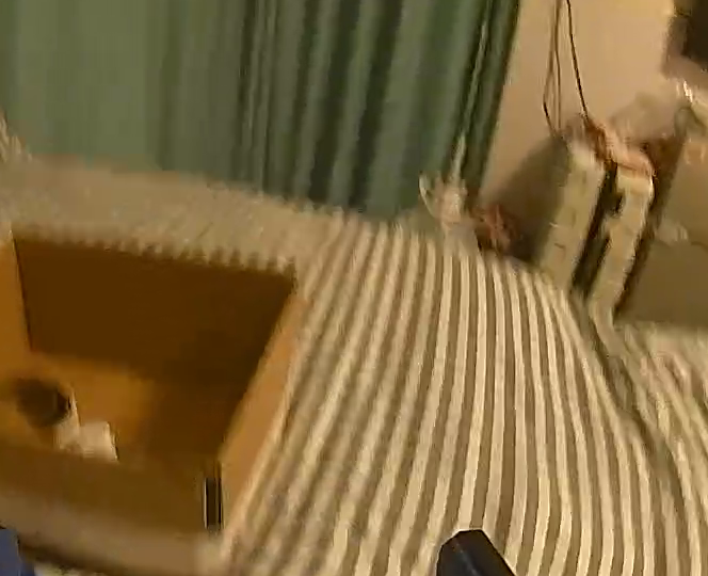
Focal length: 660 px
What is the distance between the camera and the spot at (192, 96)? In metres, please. It's roughly 1.993 metres from the lens.
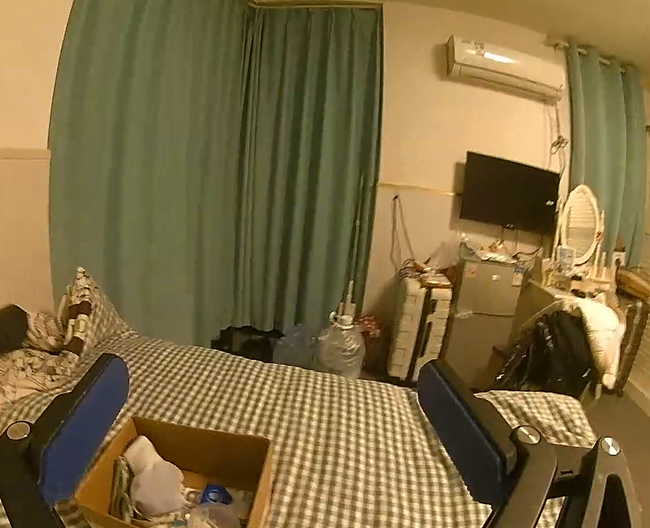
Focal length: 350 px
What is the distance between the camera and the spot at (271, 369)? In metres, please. It's roughly 0.790 metres from the lens.
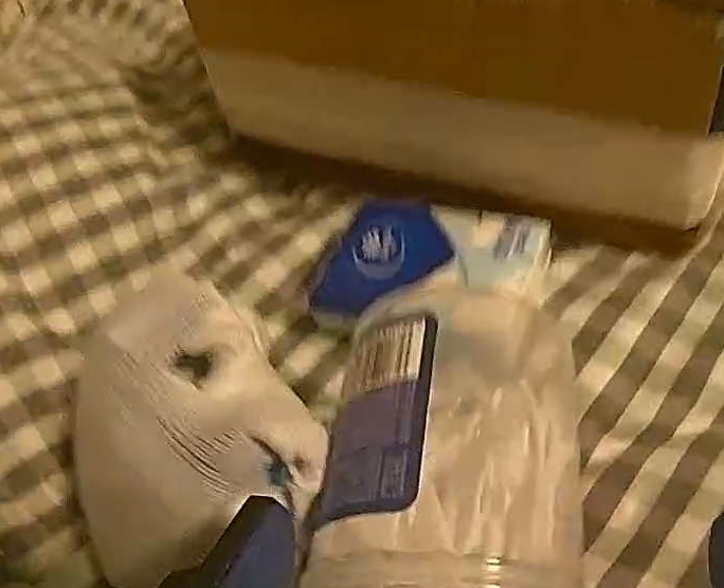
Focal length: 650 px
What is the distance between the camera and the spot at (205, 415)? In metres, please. It's roughly 0.137 metres from the lens.
